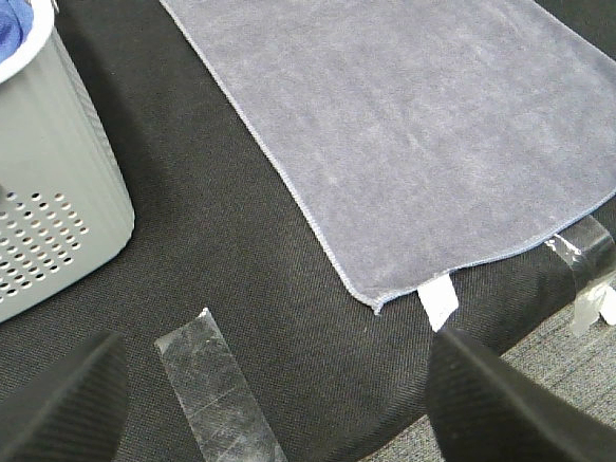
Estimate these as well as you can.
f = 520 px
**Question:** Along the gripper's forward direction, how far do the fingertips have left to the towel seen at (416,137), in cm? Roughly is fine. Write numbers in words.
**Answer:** thirty-three centimetres

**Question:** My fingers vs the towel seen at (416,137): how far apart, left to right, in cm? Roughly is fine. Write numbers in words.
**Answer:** right: twelve centimetres

